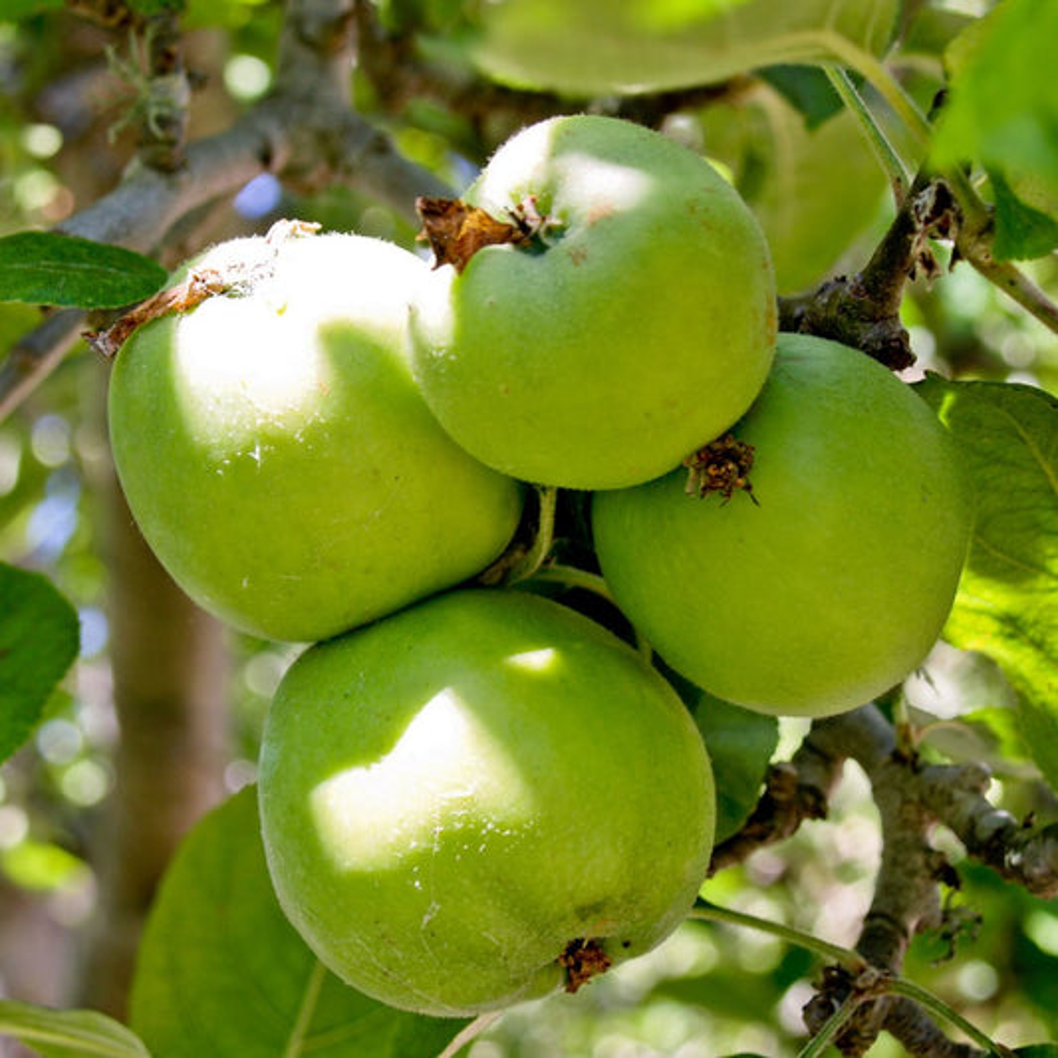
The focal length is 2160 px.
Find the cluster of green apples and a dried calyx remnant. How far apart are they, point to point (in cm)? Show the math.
Cluster of green apples: pixel (419, 489), depth ≈ 31.0 cm
Dried calyx remnant: pixel (201, 286), depth ≈ 31.6 cm
Difference across the image ≈ 4.4 cm
Depth difference = 31.6 - 31.0 = 0.6 cm
Total distance = √(difference across the image² + depth difference²) = √(4.4² + 0.6²) = 4.4 cm
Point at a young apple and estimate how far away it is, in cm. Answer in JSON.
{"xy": [481, 800], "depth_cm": 29.2}
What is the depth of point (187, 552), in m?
0.312
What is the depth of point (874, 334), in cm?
32.3
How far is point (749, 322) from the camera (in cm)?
28.7
